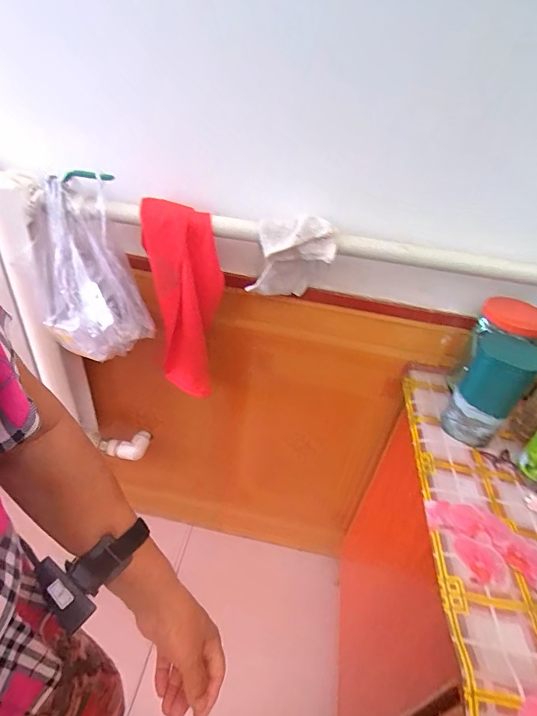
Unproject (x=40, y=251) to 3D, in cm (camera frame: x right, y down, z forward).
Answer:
(-37.5, -17.5, 64.3)

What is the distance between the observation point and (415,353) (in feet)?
2.475

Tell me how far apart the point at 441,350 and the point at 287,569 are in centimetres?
91.7

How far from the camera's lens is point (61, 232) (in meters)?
0.608

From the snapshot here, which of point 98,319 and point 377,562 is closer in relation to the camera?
point 98,319

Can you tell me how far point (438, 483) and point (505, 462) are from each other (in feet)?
0.417

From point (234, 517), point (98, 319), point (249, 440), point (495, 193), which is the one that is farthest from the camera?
point (234, 517)

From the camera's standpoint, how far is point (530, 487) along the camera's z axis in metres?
0.548

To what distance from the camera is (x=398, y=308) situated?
70.3 centimetres

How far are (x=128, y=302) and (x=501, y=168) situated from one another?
623 mm

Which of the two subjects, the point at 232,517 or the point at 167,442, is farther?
the point at 232,517

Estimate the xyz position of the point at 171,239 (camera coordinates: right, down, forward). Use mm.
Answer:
(-152, -186, 611)

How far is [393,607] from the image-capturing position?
1041 millimetres

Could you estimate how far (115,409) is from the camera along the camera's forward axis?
39.14 inches

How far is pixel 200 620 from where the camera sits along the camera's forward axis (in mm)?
407

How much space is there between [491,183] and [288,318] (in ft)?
1.346

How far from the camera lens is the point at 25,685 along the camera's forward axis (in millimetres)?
360

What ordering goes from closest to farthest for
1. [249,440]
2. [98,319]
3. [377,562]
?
1. [98,319]
2. [249,440]
3. [377,562]

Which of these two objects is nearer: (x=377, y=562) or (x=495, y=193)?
(x=495, y=193)

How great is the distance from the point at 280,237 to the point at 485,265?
1.043 feet

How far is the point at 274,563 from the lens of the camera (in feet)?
4.242

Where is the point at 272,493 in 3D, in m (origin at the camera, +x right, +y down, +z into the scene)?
(0.013, 0.384, 1.109)

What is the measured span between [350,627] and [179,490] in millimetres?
618
